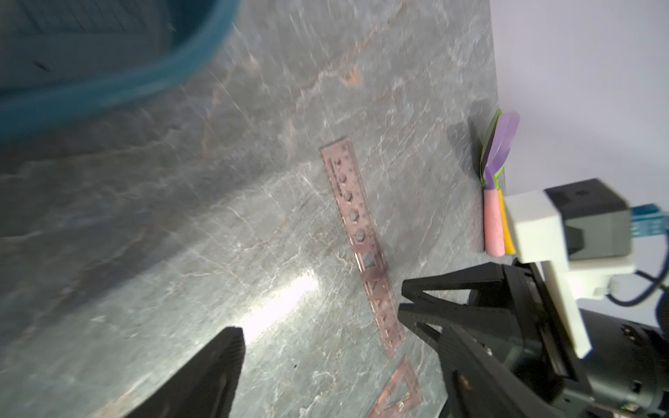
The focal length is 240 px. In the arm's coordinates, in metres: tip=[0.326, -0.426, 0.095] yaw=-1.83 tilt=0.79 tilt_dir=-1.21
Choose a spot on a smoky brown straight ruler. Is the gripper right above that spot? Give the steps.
Smoky brown straight ruler: at (338, 154)
Spot straight below the gripper: (263, 284)
Offset right in the picture ~ 0.059 m
Offset up in the picture ~ 0.084 m
Picture right, in the arm's axes = (cos(yaw), sin(yaw)) = (cos(-1.83), sin(-1.83)) = (-0.256, -0.967)
Picture up, in the arm's axes = (-sin(yaw), cos(yaw)) = (0.967, -0.256)
Move = offset right * picture right + offset up * picture up = 0.059 * (-0.256, -0.967) + 0.084 * (0.967, -0.256) = (0.066, -0.079) m
Goal = tip + move = (0.326, -0.426) + (0.066, -0.079) = (0.392, -0.505) m
Length of the move = sqrt(0.066**2 + (-0.079)**2) = 0.103 m
Lined up (within 0.02 m)? 0.103 >= 0.02, so no
